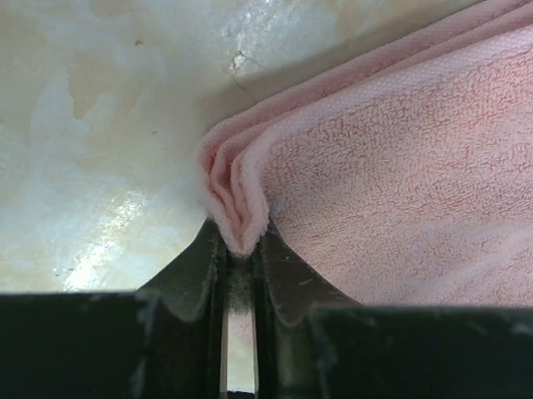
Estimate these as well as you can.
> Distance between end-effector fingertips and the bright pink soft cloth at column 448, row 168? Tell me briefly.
Around 3.0 inches, I'd say.
